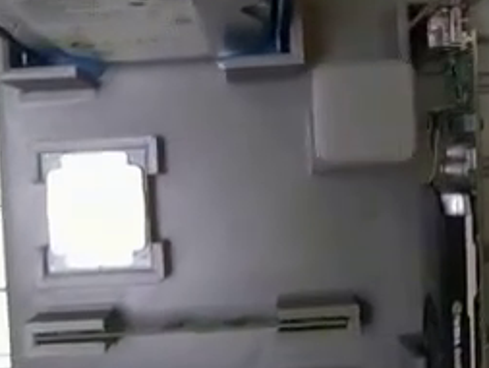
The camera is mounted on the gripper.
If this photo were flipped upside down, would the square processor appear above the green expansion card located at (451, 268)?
No
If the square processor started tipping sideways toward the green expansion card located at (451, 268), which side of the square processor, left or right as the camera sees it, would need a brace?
Right
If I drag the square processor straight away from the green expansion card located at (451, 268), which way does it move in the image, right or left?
Left
